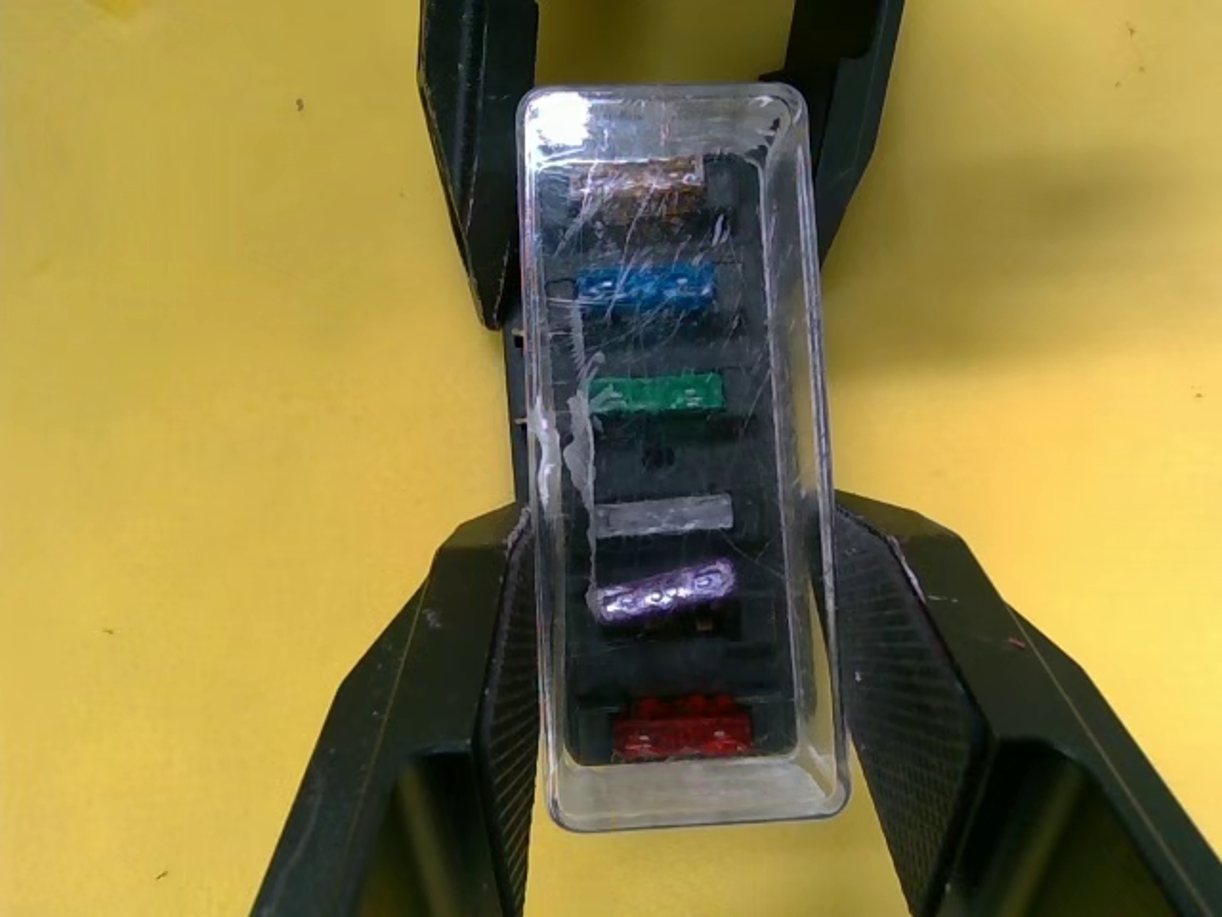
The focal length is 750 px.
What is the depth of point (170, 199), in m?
0.129
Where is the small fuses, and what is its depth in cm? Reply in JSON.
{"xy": [659, 400], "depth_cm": 9.8}
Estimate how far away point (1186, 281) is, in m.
0.136
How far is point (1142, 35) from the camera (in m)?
0.141
